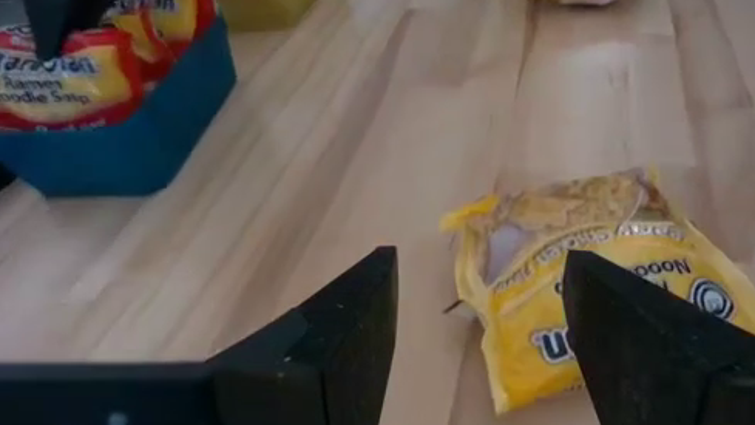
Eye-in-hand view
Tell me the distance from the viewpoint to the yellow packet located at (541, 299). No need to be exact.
231 millimetres.
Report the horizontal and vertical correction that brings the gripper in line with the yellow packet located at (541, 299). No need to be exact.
35 millimetres right, 72 millimetres down.
